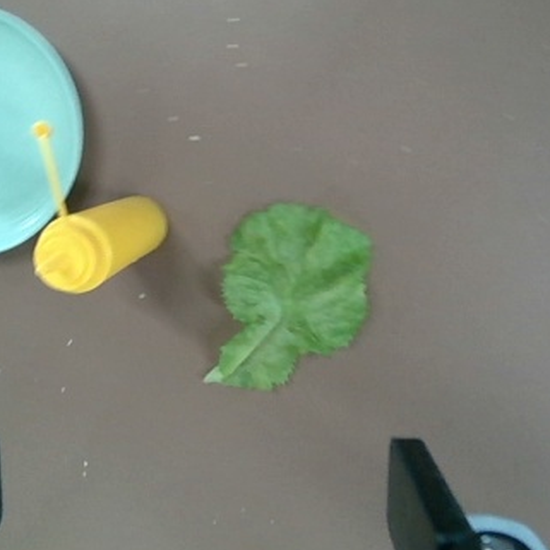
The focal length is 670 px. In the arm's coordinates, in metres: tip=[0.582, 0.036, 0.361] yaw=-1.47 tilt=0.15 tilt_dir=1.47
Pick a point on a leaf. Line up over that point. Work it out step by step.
Leaf: pixel (298, 268)
Where the gripper would land: (293, 249)
Offset right in the image ~ 0.005 m
Offset up in the image ~ -0.015 m
Image right, in the arm's axes = (cos(yaw), sin(yaw)) = (cos(-1.47), sin(-1.47)) = (0.101, -0.995)
Image up, in the arm's axes = (-sin(yaw), cos(yaw)) = (0.995, 0.101)
Move = offset right * image right + offset up * image up = 0.005 * (0.101, -0.995) + (-0.015) * (0.995, 0.101) = (-0.014, -0.006) m
Goal = tip + move = (0.582, 0.036) + (-0.014, -0.006) = (0.568, 0.030) m
Length of the move = sqrt((-0.014)**2 + (-0.006)**2) = 0.015 m
Lined up to begin with (within 0.02 m)? 0.015 < 0.02, so yes
